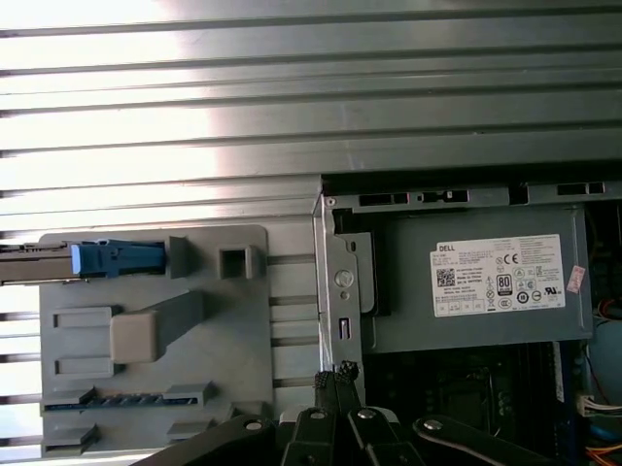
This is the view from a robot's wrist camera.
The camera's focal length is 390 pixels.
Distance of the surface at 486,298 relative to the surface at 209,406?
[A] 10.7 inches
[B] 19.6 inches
[A]
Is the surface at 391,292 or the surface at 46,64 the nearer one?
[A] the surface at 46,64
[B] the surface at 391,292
[B]
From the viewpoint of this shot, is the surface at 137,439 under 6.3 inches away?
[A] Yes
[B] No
[B]
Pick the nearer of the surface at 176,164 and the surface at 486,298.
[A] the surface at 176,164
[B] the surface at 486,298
[B]
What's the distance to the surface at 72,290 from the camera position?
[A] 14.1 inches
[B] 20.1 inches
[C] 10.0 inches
[A]
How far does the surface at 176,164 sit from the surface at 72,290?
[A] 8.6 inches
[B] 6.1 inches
[B]
